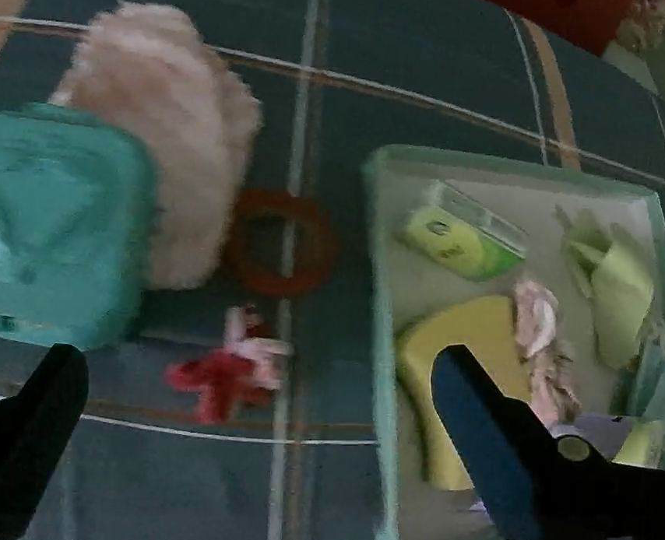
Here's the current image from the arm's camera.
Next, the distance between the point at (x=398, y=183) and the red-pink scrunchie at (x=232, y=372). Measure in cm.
14.8 centimeters
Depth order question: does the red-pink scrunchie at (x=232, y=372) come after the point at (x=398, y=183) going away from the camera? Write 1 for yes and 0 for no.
0
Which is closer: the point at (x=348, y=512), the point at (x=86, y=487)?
the point at (x=86, y=487)
